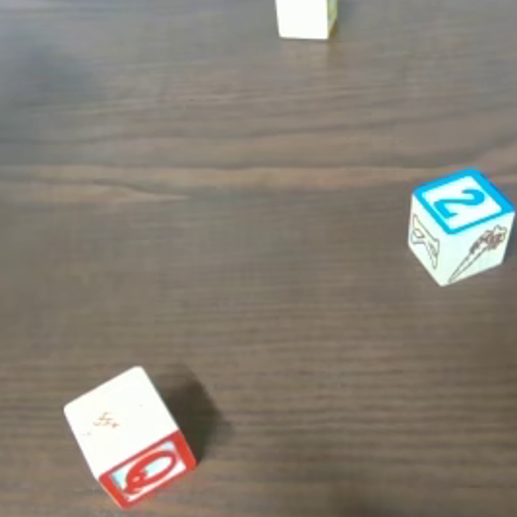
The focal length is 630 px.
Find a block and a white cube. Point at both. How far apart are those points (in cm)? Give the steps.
Block: pixel (126, 430), depth ~ 20.6 cm
White cube: pixel (461, 221), depth ~ 23.7 cm
Difference in the image plane ~ 14.0 cm
Depth difference = 23.7 - 20.6 = 3.1 cm
Straight-line distance = sqrt(difference in the image plane**2 + depth difference**2) = sqrt(14.0**2 + 3.1**2) = 14.3 cm
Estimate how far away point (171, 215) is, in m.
0.302
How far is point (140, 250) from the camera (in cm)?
29.0
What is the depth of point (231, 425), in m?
0.233
